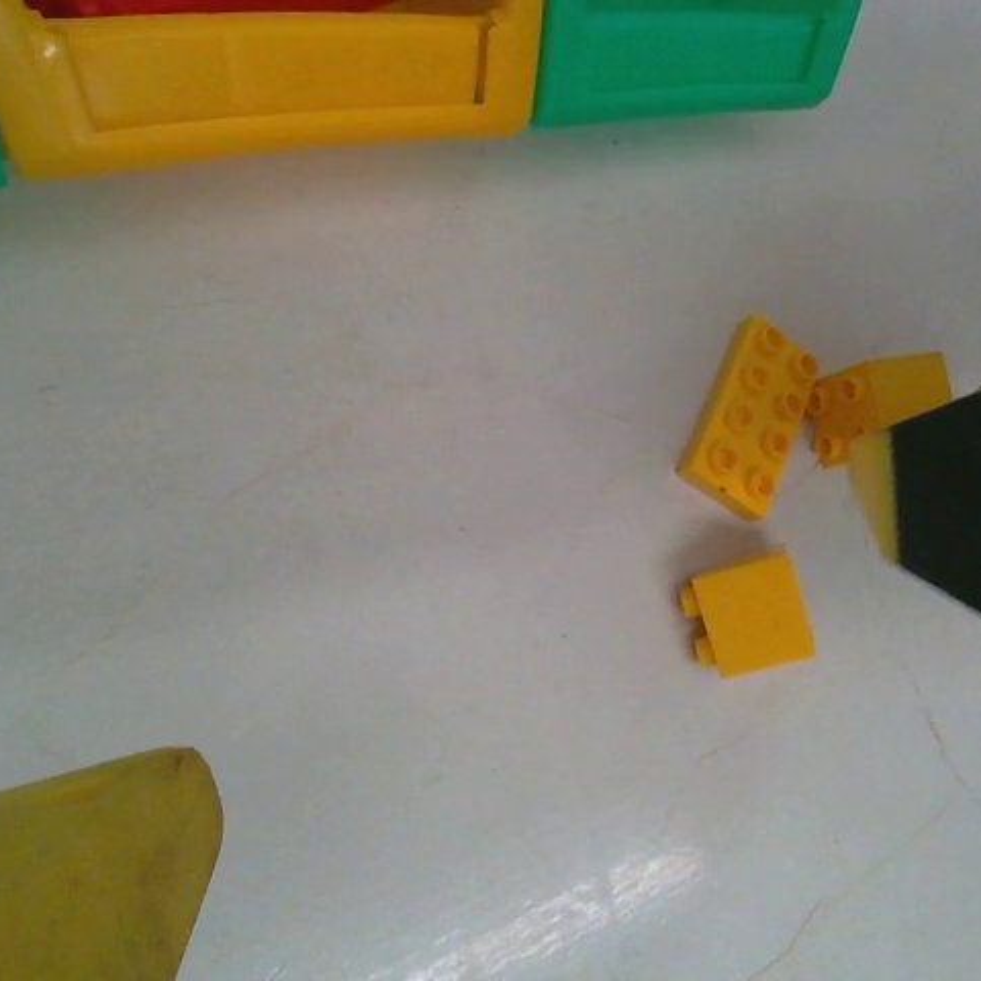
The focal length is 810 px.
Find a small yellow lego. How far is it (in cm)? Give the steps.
Location: (751, 603)
Endpoints: (733, 567), (760, 669)
Span in the image = √((760 - 733)² + (669 - 567)²) = 106 px
Actual span ≈ 3.2 cm
Depth = focal length × actual span / span in the image = 810 × 3.2 / 106 = 24.5 cm
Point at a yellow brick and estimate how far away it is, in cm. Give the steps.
Location: (863, 399)
Endpoints: (815, 428), (947, 374)
Span in the image = √((947 - 815)² + (428 - 374)²) = 143 px
Actual span ≈ 4.9 cm
Depth = focal length × actual span / span in the image = 810 × 4.9 / 143 = 27.8 cm
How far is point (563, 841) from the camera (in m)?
0.22
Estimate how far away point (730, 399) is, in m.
0.26
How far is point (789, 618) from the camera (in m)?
0.24
